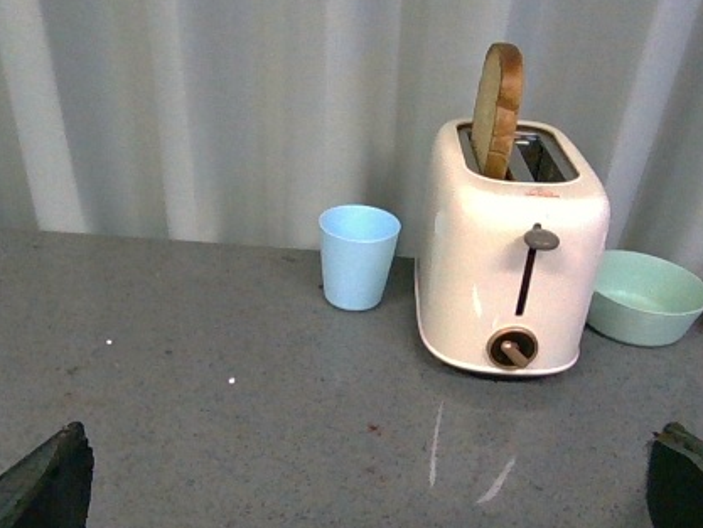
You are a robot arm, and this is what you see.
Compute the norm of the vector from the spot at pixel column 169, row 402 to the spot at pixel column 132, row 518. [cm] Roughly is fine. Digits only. 12
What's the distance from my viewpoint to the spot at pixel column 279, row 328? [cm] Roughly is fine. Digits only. 63
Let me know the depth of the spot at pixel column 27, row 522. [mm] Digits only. 74
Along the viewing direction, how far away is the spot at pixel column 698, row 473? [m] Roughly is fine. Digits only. 0.09
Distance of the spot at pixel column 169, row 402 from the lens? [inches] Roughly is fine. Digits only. 21
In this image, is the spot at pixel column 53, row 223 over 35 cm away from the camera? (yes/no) Yes.
